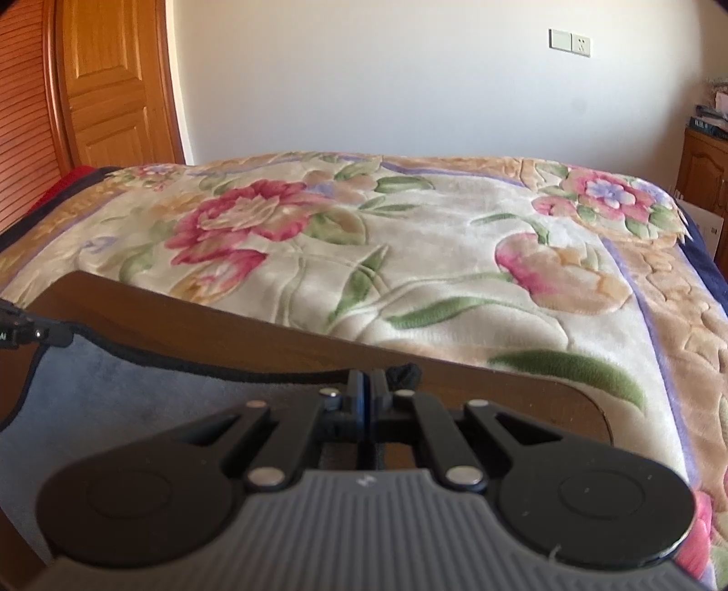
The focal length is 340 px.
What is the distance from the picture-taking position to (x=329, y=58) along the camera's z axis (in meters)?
1.083

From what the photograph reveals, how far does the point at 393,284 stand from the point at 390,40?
1.174 meters

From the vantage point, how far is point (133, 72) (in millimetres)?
1009

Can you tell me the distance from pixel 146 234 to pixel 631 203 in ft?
2.602

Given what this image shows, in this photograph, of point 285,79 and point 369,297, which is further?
point 285,79

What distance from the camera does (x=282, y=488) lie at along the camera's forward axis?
5.2 cm

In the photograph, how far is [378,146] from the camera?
1.251 metres

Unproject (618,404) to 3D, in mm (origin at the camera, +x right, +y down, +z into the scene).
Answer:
(163, 69, 166)

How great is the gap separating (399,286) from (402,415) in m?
0.207

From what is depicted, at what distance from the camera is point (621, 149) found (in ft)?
2.963

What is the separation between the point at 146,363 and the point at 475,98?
1.257 meters

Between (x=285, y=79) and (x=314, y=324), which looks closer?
(x=314, y=324)

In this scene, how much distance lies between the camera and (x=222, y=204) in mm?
509

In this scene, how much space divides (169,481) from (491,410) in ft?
0.252

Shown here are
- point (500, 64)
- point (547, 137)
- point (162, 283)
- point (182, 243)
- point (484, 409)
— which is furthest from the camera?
point (547, 137)

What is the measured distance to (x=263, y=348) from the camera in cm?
22.4

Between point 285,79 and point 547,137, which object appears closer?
point 547,137

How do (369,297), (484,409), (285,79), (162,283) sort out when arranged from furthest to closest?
(285,79)
(162,283)
(369,297)
(484,409)

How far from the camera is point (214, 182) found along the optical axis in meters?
0.603

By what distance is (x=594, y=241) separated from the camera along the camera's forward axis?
0.356m

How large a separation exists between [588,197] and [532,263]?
268mm

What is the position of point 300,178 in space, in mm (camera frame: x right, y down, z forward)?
(-116, -211, 555)

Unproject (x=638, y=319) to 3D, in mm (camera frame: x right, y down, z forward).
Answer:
(249, 19, 235)
